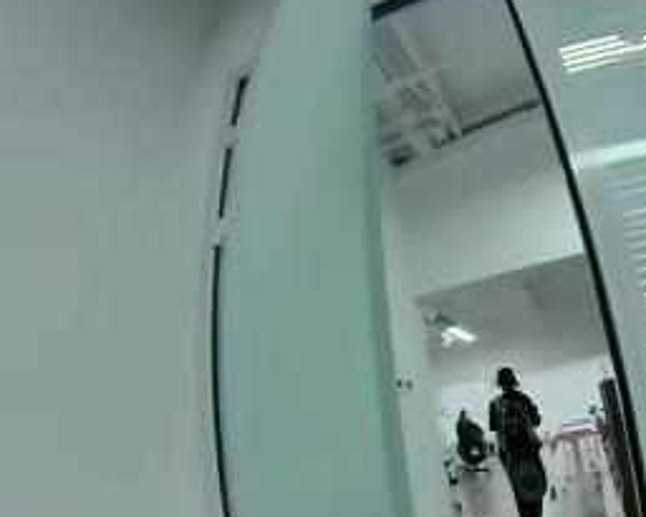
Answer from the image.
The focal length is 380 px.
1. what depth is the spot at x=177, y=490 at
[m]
0.929 meters.
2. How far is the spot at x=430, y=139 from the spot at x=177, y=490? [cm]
270.5 centimeters.
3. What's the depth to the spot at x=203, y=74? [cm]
158.9 centimeters.
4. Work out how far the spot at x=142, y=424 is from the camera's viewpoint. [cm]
95.8 centimeters.
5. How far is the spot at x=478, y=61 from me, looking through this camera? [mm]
2288 millimeters.
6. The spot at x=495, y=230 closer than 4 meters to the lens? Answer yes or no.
Yes.
